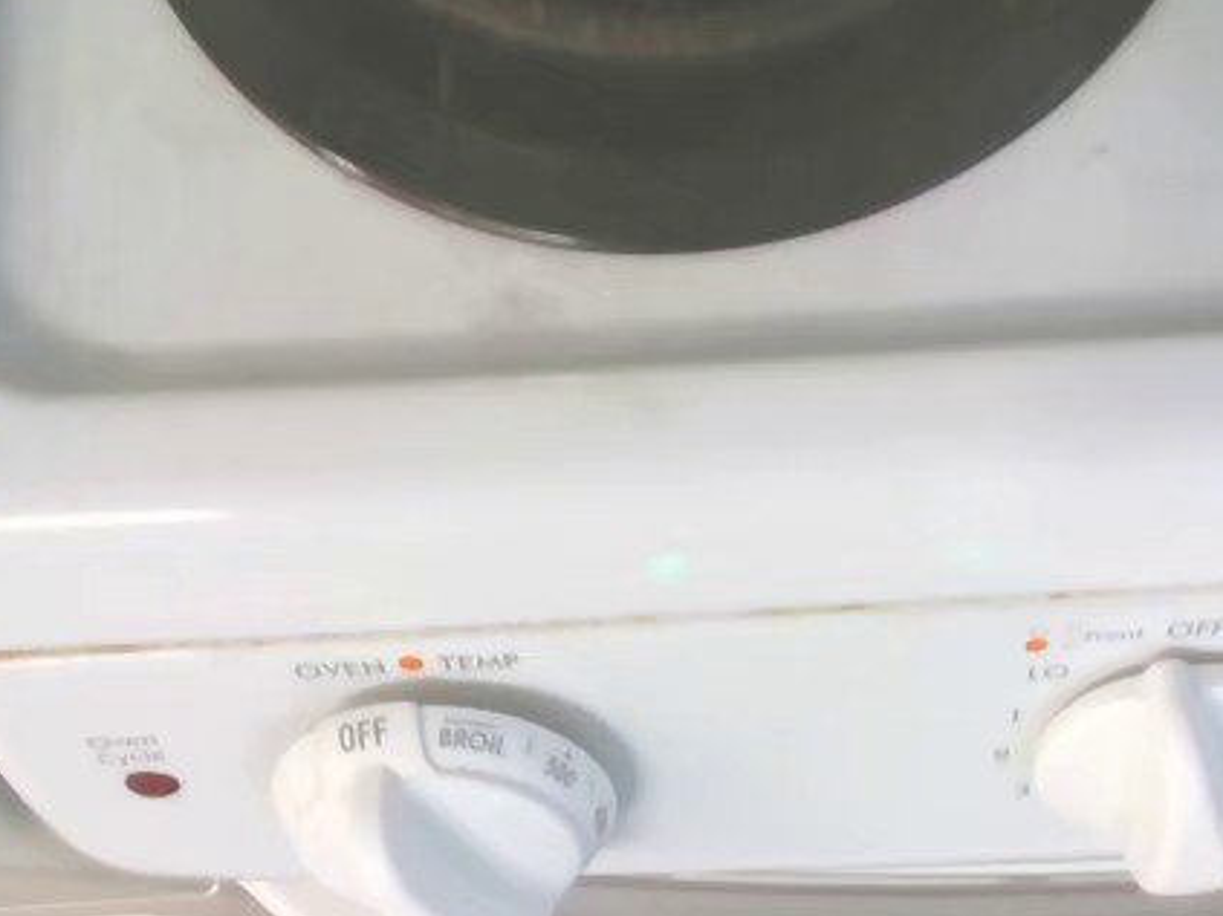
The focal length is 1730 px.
Would sliding the oven temperature knob located at (449, 807) a little leftward in the image bring it nearer to the black burner?
=> no
If you scatter-plot the objects' pixel coordinates on matplotlib's default y-up axes without inverting them, which of the burner knob located at (1181, 772) or the black burner is plotted lower?
=> the black burner
Compared with the oven temperature knob located at (449, 807), which side edge of the frame is the burner knob located at (1181, 772) closer to, left or right?
=> right
Viewed upside down, would the black burner look lower in the photo than the oven temperature knob located at (449, 807)?
=> yes
With zero at the image's left edge, would a horizontal ruler reading at the burner knob located at (1181, 772) exceed one at the black burner?
=> yes
